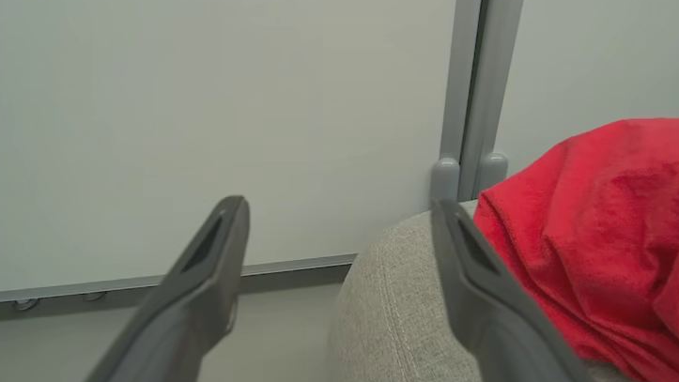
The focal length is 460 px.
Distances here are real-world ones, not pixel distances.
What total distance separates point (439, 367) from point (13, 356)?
0.67 m

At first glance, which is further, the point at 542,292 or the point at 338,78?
the point at 338,78

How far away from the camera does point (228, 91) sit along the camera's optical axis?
0.54m

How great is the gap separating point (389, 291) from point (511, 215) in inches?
4.12

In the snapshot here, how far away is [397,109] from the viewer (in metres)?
0.58

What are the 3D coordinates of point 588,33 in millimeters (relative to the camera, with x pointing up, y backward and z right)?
(194, -562, 306)

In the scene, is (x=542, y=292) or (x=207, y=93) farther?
(x=207, y=93)

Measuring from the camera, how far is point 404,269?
12.82 inches

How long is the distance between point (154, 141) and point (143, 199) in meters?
0.09

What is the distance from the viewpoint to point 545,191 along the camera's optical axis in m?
0.25

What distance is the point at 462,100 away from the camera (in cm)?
59.5

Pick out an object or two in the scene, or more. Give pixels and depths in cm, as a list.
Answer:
- frame post (488,16): 54.2 cm

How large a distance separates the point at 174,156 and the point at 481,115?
0.40 meters

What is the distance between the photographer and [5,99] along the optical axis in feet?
1.64

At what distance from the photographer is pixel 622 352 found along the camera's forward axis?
212 mm

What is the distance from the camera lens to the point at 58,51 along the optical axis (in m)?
0.48

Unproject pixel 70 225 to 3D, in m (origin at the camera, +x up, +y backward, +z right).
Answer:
(-0.047, -0.603, -0.361)

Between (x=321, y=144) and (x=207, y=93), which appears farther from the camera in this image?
(x=321, y=144)
